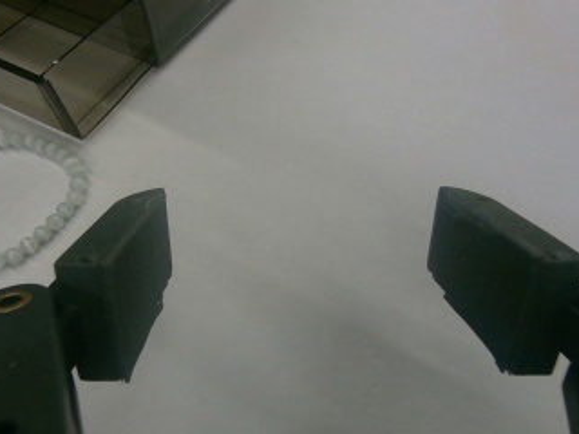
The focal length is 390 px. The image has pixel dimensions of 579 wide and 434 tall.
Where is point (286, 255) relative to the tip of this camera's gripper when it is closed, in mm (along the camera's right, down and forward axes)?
(-5, 7, 28)

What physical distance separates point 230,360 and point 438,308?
0.234 ft

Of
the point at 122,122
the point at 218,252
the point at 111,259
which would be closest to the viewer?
the point at 111,259

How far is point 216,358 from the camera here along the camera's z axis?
0.12m

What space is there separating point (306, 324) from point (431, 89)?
0.13m

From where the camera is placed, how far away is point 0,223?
0.14m

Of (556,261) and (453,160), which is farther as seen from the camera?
(453,160)

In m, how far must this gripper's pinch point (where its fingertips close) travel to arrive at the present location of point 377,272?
0.04

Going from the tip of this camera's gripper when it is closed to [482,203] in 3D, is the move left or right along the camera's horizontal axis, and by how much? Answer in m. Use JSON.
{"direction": "right", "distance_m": 0.039}

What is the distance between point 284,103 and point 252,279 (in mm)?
84

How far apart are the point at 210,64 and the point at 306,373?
0.14m

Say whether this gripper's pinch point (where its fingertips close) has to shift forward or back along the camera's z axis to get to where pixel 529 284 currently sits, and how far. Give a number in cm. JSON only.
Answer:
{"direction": "back", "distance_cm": 4.2}

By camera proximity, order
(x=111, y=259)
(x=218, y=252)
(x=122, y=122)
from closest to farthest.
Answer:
(x=111, y=259), (x=218, y=252), (x=122, y=122)

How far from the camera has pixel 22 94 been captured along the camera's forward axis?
14.3 centimetres

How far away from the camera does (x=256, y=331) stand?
0.416ft

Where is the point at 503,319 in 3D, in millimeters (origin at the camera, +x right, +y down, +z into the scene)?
(41, 20, 77)

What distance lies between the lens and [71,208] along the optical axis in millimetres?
141

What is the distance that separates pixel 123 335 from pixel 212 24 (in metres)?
0.18

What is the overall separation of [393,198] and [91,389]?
0.404 ft

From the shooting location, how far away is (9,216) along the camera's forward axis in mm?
140

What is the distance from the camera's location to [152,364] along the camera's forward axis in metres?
0.12

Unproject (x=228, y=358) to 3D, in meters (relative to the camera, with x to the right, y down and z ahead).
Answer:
(-0.019, 0.044, 0.122)

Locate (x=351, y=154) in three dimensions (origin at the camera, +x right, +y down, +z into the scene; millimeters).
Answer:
(26, -26, 165)

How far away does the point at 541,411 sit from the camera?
0.12 m

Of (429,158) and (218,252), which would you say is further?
(429,158)

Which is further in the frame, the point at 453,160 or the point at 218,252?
the point at 453,160

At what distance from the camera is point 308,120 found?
0.567ft
